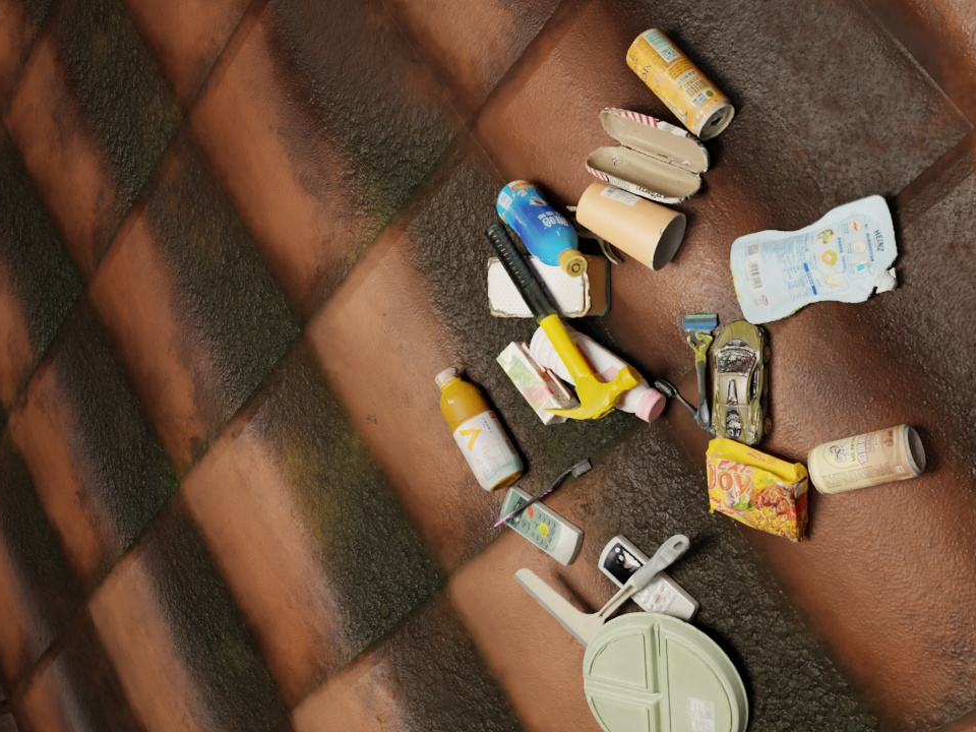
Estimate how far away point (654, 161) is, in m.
1.116
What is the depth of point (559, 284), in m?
1.229
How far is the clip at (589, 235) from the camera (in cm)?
122.9
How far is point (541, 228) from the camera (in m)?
1.171
